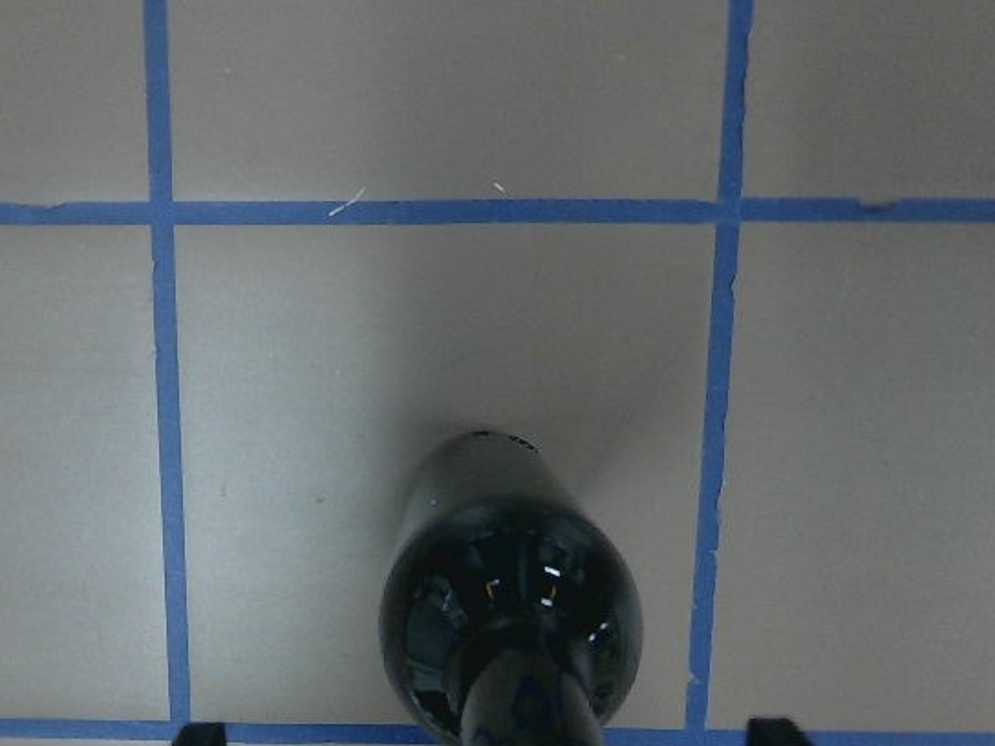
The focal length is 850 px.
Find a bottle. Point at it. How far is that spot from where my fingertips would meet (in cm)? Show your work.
Where the fingertips would meet: pixel (480, 739), depth ≈ 16.0 cm
Bottle: pixel (509, 607), depth ≈ 20.6 cm
Forward = object depth − fingertip depth = 20.6 − 16.0 = 4.6 cm
Right of the fingertips ≈ 1.0 cm
Down from the fingertips ≈ -1.6 cm
Distance = √(forward² + right² + down²) = √(4.6² + 1.0² + (-1.6)²) = 5.0 cm
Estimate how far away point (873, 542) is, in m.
0.376
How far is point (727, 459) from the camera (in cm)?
37.2
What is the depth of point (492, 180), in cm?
35.7
